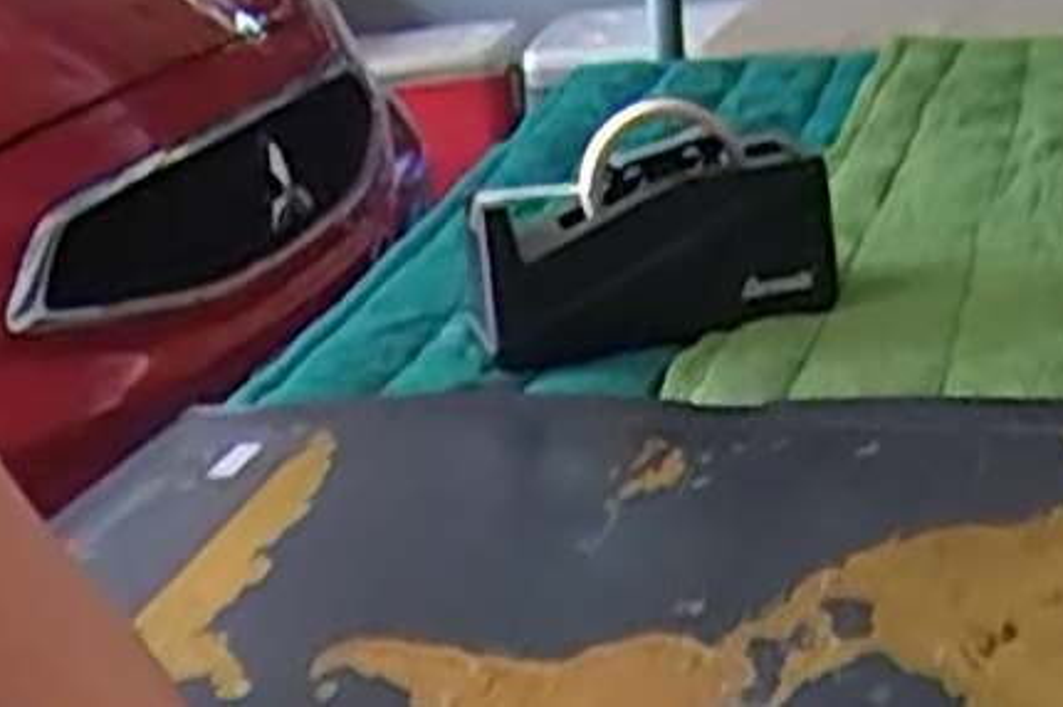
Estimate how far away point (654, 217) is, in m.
0.94
